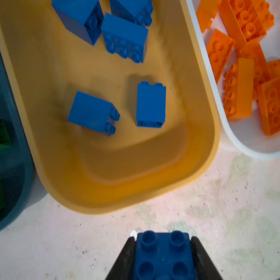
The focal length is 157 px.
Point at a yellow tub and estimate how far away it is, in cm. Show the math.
Position in the image: (213, 145)
Edge pixels: (20, 114), (203, 61)
Apparent span = √((203 − 20)² + (114 − 61)²) = 191 px
Real span ≈ 15.9 cm
Depth = focal length × real span ÷ apparent span = 157 × 15.9 ÷ 191 = 13.1 cm
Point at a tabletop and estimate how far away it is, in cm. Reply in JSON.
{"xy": [246, 213], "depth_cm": 22.0}
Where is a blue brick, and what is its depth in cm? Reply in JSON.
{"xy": [162, 262], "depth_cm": 7.8}
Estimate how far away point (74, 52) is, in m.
0.190
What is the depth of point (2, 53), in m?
0.125
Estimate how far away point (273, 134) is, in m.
0.202
